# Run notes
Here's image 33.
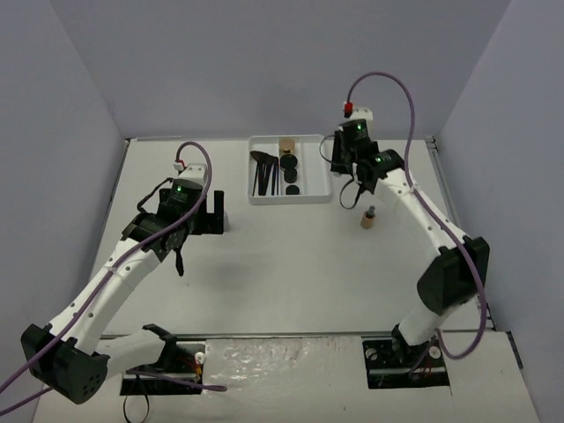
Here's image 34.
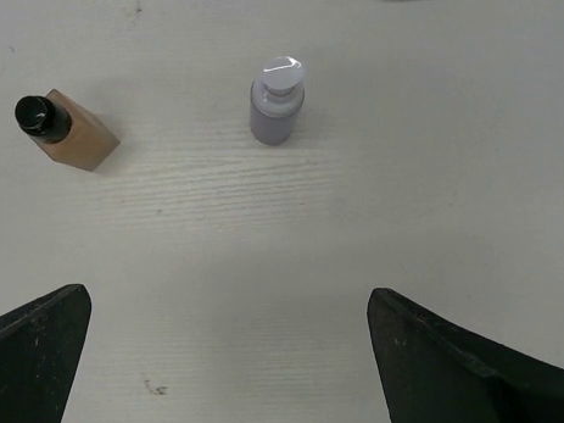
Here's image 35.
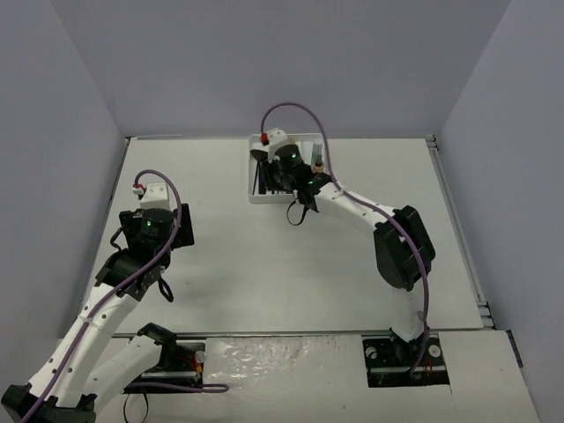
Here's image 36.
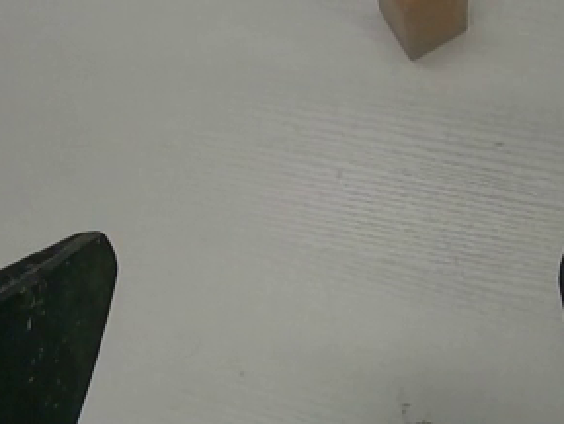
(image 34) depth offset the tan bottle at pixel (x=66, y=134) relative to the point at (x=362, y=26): -9cm
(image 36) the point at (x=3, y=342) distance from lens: 11cm
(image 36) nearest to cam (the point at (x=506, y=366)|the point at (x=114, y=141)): the point at (x=506, y=366)
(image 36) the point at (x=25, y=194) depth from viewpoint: 39cm
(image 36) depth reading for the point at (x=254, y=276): 36cm
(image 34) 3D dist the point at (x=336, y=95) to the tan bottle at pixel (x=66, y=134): 18cm
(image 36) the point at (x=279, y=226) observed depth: 36cm
